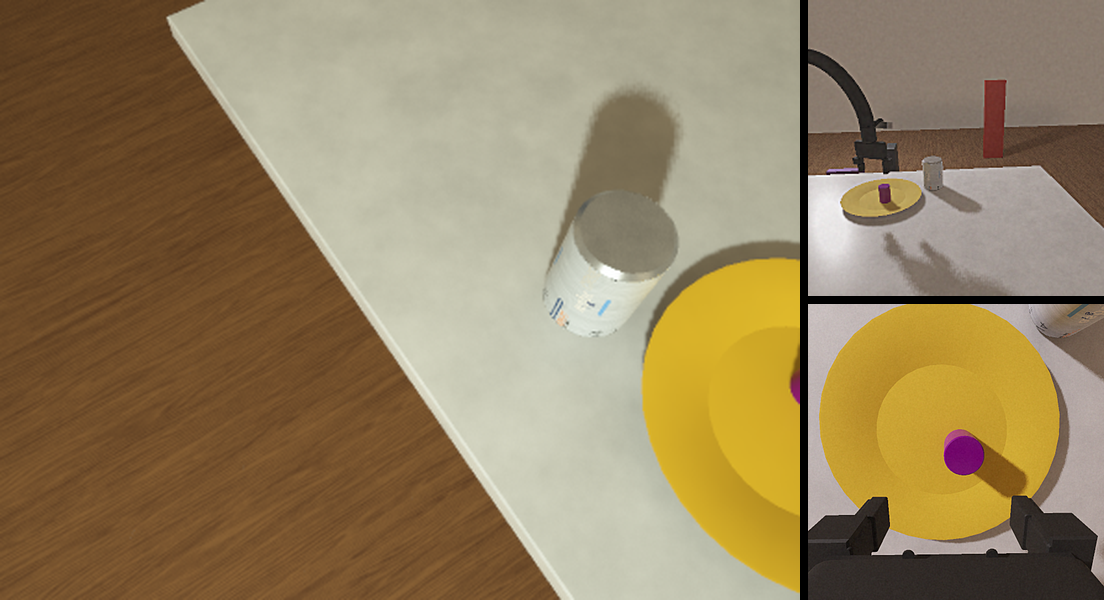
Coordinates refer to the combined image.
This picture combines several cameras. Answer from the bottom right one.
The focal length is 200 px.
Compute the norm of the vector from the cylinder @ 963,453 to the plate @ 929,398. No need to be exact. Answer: 8cm
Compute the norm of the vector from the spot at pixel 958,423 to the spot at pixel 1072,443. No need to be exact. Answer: 15cm
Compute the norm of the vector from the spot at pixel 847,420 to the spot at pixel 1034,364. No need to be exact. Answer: 21cm
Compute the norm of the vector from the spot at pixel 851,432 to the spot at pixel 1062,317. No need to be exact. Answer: 24cm
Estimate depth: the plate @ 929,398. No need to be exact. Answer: 23cm
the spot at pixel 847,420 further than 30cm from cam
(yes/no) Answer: no
